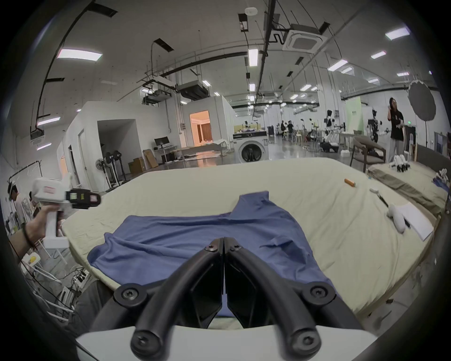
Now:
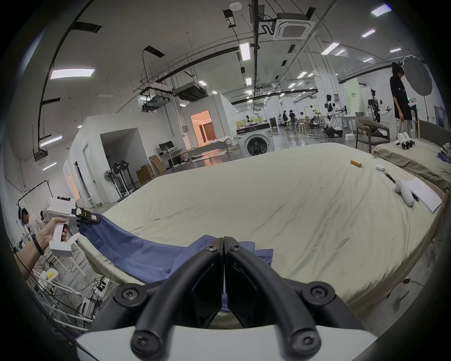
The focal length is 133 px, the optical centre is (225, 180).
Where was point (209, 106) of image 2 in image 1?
[209, 107]
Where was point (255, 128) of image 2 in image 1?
[252, 135]
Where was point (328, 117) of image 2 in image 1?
[326, 132]
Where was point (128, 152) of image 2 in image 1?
[123, 143]
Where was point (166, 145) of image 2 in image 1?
[162, 140]
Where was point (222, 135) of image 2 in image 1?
[218, 137]
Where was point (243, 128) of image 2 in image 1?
[240, 133]
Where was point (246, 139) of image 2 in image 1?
[241, 145]
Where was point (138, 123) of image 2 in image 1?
[136, 115]
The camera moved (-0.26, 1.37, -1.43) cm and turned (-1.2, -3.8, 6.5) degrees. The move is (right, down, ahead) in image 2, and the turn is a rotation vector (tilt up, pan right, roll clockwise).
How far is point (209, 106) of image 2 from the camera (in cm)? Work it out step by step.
Same point in image 1: (209, 107)
Lens distortion: too large to triangulate
Depth by eye ~ 650.7 cm
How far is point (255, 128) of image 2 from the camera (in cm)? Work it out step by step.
Same point in image 1: (252, 135)
Lens distortion: small
With the camera's turn undone = (252, 135) rotated by (1.2, 3.8, -6.5) degrees = (256, 128)
Parallax in x = 256 - 255 = 1 px, too small to triangulate
Depth by eye ~ 209.3 cm
